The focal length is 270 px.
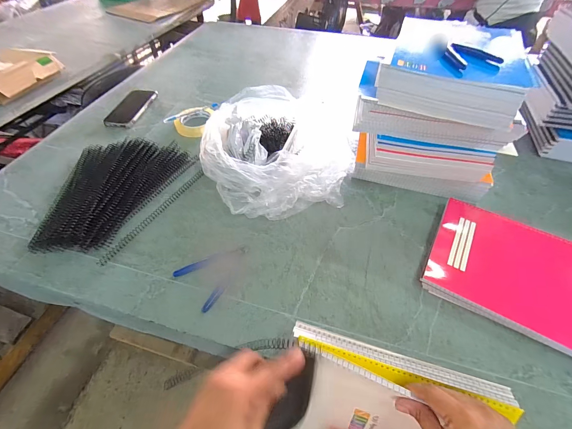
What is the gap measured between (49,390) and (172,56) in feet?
4.45

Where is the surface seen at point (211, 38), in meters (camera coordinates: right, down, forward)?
(-0.298, -0.703, 1.094)

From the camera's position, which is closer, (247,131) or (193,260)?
(193,260)

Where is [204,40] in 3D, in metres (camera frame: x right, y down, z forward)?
(-0.320, -0.686, 1.081)

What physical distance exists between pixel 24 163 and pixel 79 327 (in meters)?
0.86

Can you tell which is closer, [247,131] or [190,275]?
[190,275]

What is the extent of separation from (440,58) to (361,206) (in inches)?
10.78

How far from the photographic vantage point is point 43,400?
41.71 inches

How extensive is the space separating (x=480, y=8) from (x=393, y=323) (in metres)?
1.90

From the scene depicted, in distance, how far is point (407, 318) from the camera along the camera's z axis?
401 mm

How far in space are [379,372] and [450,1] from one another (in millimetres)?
2228

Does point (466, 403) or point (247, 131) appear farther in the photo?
point (247, 131)

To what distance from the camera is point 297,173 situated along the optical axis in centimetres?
53.1

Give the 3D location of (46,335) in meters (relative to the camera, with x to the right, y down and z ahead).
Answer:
(-1.009, 0.511, 1.155)

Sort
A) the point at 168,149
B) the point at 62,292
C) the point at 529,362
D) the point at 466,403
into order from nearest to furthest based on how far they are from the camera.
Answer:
the point at 466,403 → the point at 529,362 → the point at 62,292 → the point at 168,149

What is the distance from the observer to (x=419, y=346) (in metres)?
0.38

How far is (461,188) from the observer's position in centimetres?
53.5

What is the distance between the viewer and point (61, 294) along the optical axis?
1.465ft

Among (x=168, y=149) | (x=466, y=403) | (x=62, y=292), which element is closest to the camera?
(x=466, y=403)

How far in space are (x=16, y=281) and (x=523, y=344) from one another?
0.78 meters

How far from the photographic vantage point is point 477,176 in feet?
1.63

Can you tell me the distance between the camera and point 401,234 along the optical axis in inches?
19.47

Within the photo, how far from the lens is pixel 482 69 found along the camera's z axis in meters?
0.43
